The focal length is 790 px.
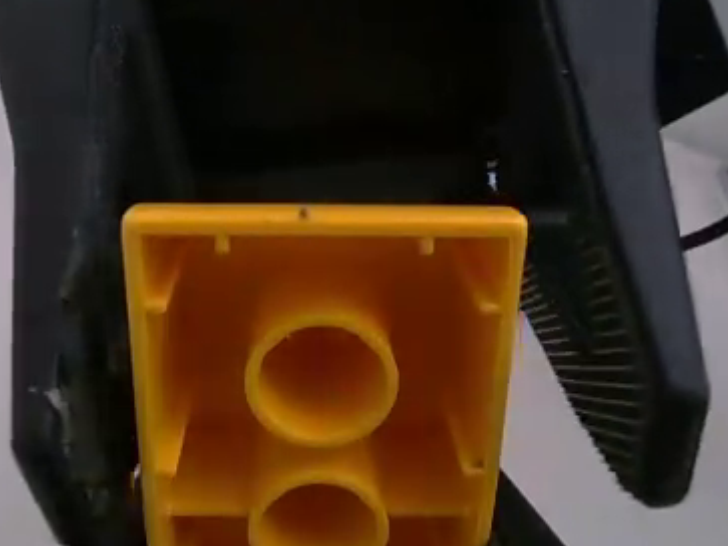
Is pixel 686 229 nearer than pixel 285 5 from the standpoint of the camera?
No

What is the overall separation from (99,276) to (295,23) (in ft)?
0.198

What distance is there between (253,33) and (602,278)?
72mm

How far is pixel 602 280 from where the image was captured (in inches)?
2.77

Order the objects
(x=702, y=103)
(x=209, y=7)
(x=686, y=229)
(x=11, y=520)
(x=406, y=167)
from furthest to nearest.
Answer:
(x=686, y=229) > (x=11, y=520) > (x=702, y=103) > (x=406, y=167) > (x=209, y=7)

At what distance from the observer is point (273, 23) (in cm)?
11.8

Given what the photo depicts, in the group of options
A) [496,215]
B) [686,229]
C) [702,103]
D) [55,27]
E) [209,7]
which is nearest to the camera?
[496,215]

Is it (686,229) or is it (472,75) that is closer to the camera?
(472,75)

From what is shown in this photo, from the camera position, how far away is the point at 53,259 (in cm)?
6.9

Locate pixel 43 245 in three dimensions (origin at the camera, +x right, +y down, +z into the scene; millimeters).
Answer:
(-30, -2, 70)

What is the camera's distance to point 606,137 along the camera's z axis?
0.074m

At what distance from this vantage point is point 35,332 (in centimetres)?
6.6

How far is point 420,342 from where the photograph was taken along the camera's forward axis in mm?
72

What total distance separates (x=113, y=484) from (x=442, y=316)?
0.115 ft

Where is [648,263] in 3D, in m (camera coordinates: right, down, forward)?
(0.023, -0.001, 0.066)

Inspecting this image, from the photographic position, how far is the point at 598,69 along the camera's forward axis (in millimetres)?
79

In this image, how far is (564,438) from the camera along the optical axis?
44.8 cm

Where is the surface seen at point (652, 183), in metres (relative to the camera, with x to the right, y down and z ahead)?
(0.025, -0.008, 0.071)

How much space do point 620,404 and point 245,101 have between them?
0.265 feet

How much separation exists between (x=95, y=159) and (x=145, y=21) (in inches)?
1.63

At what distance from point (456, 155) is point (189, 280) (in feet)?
0.258

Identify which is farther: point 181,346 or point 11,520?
point 11,520

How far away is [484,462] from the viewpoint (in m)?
0.070
